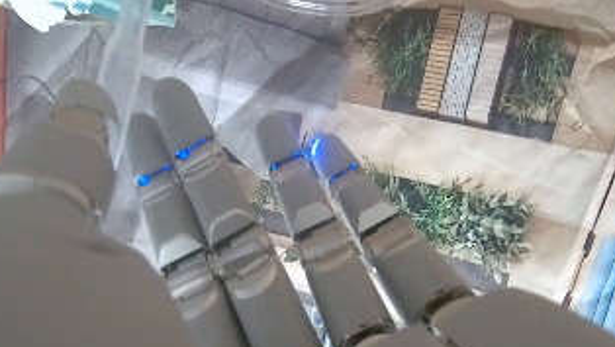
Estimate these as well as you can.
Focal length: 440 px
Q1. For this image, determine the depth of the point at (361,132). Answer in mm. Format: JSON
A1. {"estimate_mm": 609}

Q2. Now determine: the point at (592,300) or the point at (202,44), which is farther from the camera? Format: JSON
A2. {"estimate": "point at (202,44)"}

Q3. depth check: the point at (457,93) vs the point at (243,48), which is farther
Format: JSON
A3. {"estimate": "point at (243,48)"}

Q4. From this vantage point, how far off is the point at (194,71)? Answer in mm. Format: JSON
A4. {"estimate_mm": 705}

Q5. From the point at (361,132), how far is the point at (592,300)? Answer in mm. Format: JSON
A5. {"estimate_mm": 345}

